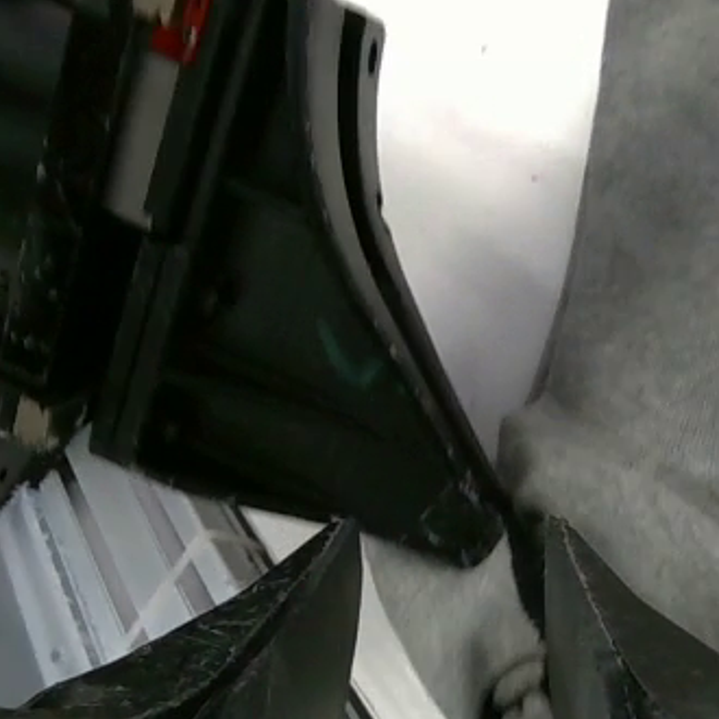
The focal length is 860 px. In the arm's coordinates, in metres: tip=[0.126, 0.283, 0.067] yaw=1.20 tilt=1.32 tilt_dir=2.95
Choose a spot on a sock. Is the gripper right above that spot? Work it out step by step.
Sock: pixel (707, 428)
Spot straight below the gripper: (610, 601)
Offset right in the picture ≈ 0.028 m
Offset up in the picture ≈ 0.035 m
Picture right, in the arm's axes = (cos(yaw), sin(yaw)) = (cos(1.20), sin(1.20)) = (0.362, 0.932)
Picture up, in the arm's axes = (-sin(yaw), cos(yaw)) = (-0.932, 0.362)
Move = offset right × picture right + offset up × picture up = 0.028 × (0.362, 0.932) + 0.035 × (-0.932, 0.362) = (-0.022, 0.039) m
Goal = tip + move = (0.126, 0.283) + (-0.022, 0.039) = (0.104, 0.322) m
Length of the move = √((-0.022)² + 0.039²) = 0.045 m
Lined up (within 0.02 m)? 0.045 ≥ 0.02, so no
